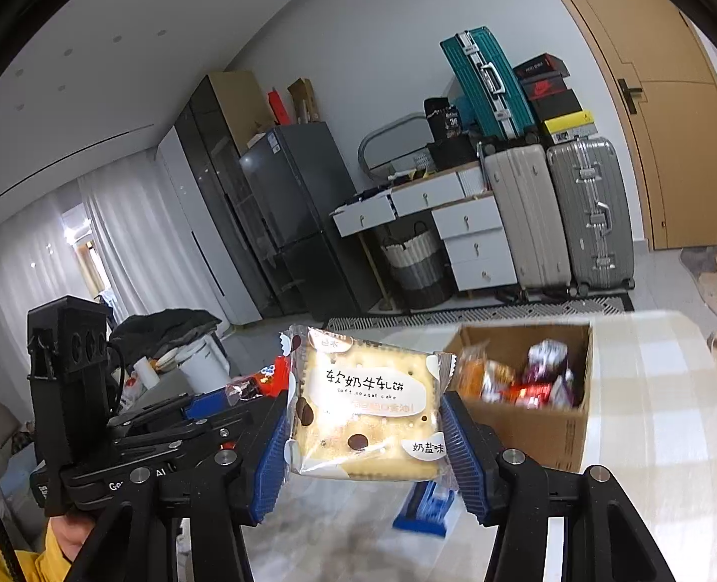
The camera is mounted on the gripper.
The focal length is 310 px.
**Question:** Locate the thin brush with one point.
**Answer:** no thin brush visible

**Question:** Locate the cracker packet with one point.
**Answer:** <370, 411>

